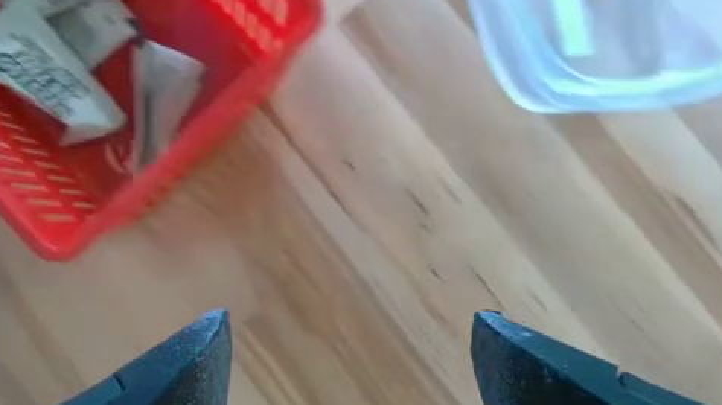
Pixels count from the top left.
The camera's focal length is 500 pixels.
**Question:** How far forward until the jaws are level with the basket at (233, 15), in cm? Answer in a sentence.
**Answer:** For the fingertips to be even with the basket at (233, 15), the arm must advance 11.9 cm.

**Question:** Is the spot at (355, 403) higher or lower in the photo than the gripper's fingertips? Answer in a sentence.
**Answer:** The spot at (355, 403) is lower in the photo.

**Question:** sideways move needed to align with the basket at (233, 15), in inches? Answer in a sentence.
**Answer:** To line the gripper up with the basket at (233, 15), it needs to move 1.6 in left.

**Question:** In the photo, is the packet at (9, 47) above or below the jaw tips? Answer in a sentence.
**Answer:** The packet at (9, 47) appears above the jaw tips in the photo.

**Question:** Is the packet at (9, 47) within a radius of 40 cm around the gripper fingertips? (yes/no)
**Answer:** Yes.

